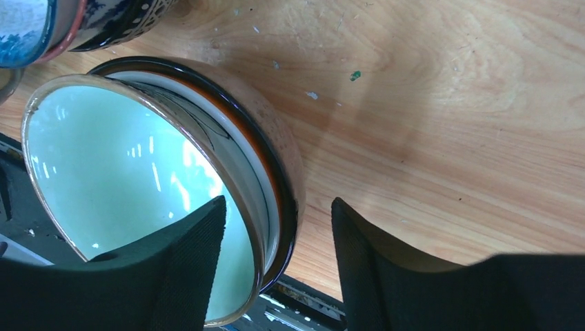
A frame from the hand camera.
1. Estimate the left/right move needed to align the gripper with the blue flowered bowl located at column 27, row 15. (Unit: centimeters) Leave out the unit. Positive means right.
-10.5
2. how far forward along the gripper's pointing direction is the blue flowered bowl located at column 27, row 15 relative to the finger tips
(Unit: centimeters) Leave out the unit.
4.7
